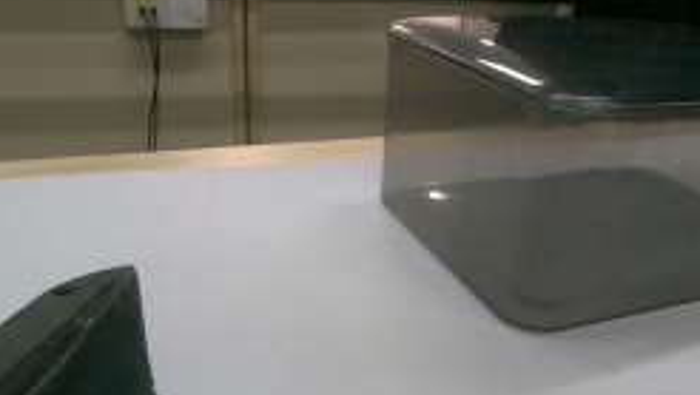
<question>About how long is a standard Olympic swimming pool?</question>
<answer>A standard Olympic swimming pool is 50 metres long.</answer>
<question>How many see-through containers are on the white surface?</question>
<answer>One</answer>
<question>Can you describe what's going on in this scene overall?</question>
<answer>A tinted, see-through box with rounded corners rests on a white tabletop with a light wood-coloured edge. Behind it is a beige wall with a white socket plate and dark cables hanging down. A dark piece, likely part of the gripper, pokes in at the lower left.</answer>
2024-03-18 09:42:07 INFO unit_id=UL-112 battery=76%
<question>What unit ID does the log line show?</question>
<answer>UL-112</answer>
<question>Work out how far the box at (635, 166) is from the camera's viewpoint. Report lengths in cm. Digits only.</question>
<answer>23.5</answer>
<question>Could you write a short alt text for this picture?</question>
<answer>A smoky transparent box sits on a white tabletop, with a dark gripper part in the lower left corner.</answer>
